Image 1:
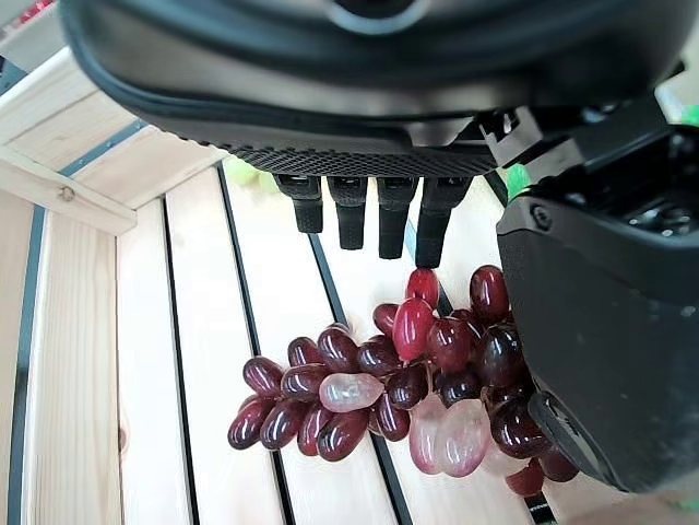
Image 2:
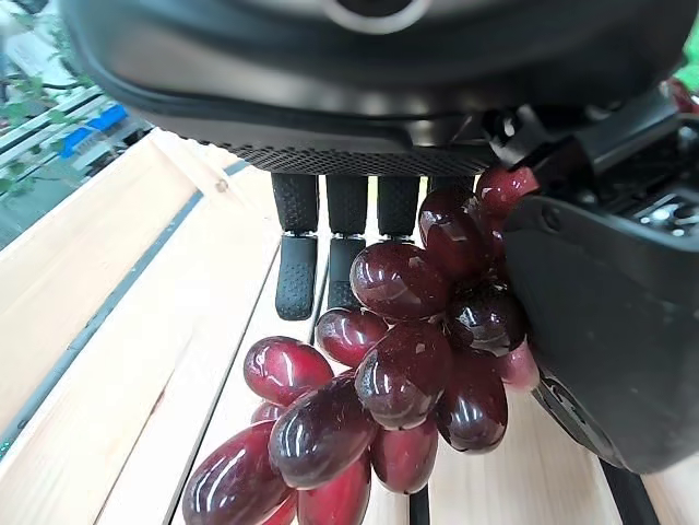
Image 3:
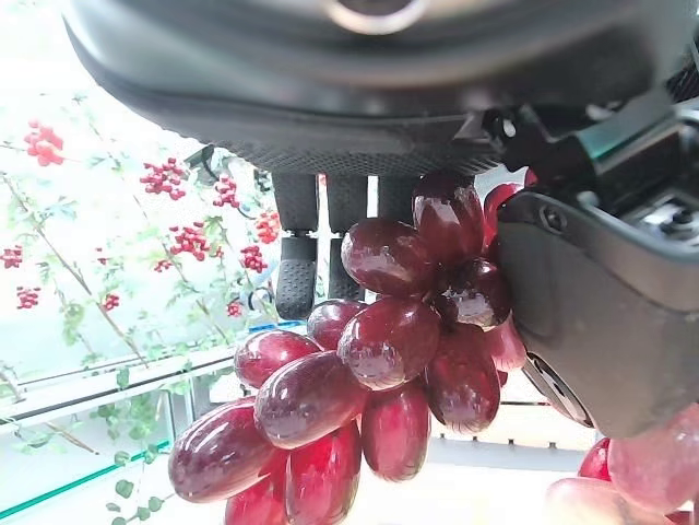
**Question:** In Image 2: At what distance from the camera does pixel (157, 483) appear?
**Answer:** 7.9 inches or so.

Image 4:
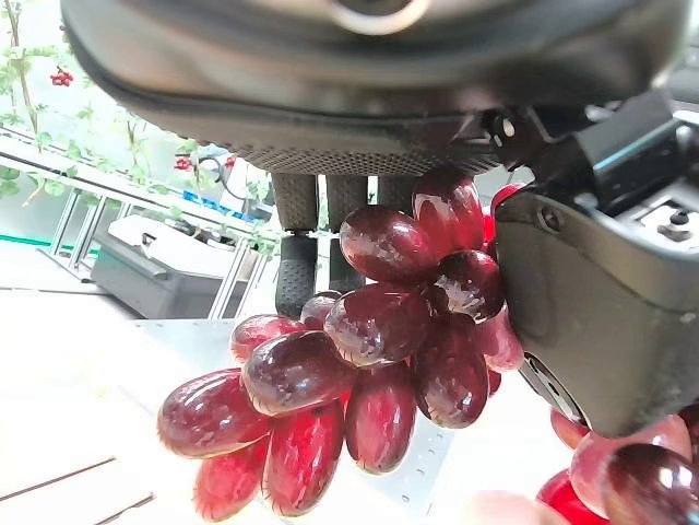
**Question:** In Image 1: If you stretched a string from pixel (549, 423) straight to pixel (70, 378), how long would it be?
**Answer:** Just about 12.5 inches.

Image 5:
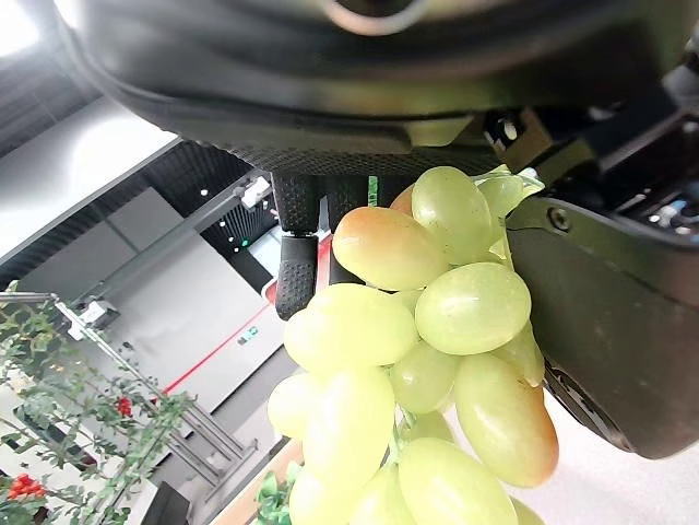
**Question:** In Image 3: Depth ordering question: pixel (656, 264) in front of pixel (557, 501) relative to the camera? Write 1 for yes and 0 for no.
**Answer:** 1

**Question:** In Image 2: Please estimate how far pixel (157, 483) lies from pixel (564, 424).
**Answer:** It's about 8.9 inches.

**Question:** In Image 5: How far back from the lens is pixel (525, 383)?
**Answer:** Around 3.1 inches.

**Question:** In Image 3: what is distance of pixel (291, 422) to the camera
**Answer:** It's about 2.9 inches away.

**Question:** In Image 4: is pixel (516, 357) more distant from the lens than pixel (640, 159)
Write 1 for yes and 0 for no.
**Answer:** 1

